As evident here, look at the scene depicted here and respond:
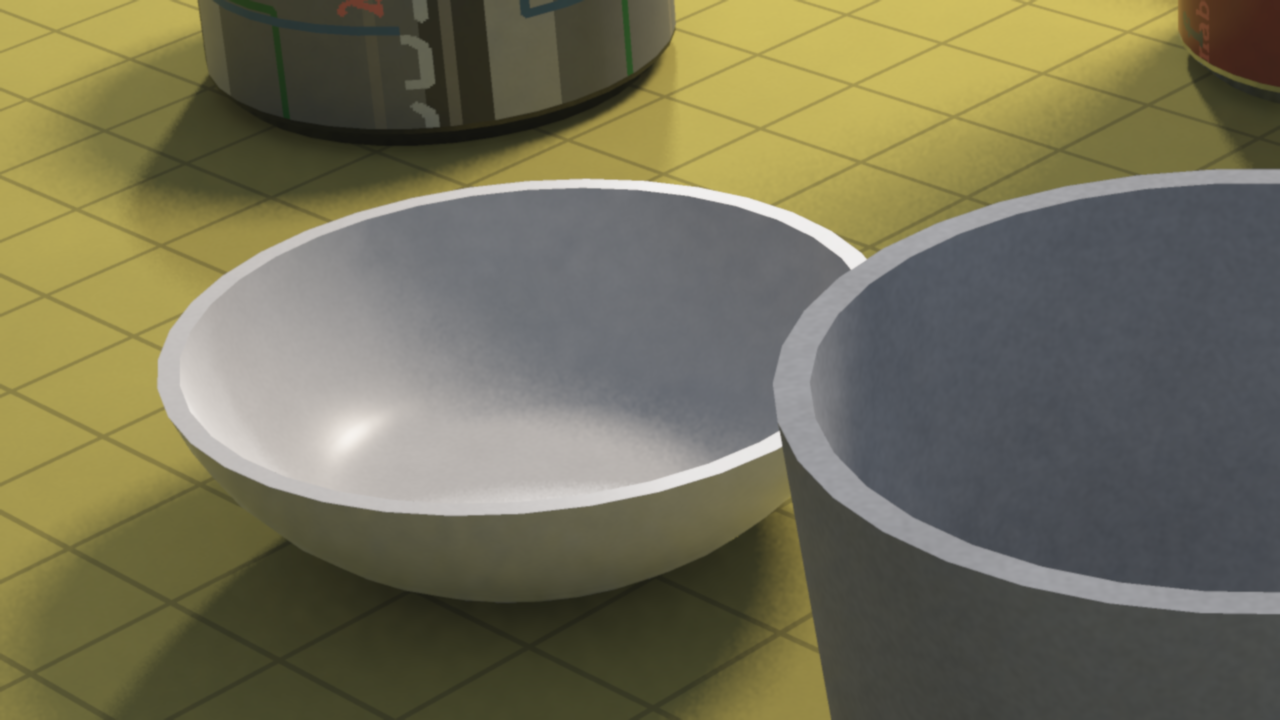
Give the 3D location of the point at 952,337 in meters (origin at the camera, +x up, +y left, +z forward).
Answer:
(0.002, -0.028, 0.323)

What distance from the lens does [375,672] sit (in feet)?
1.568

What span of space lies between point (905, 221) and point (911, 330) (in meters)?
0.271

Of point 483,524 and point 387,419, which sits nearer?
point 483,524

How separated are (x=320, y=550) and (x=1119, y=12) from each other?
242 mm

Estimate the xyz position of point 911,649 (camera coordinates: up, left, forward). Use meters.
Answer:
(-0.022, -0.021, 0.280)

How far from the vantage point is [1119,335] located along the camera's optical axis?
0.330 meters

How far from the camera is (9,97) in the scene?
0.663m

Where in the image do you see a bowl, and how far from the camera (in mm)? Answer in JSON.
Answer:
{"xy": [506, 382], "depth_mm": 535}

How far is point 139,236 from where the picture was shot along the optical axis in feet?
1.985

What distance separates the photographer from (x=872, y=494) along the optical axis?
280 mm

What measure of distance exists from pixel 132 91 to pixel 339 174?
0.059 m

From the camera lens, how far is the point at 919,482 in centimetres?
32.3

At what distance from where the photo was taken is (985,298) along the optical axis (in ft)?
1.063

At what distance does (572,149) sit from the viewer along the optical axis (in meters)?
0.624

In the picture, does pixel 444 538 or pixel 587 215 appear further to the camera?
pixel 587 215

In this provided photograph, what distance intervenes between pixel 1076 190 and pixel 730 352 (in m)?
0.203

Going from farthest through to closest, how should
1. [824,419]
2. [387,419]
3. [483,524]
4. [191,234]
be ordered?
[191,234] → [387,419] → [483,524] → [824,419]
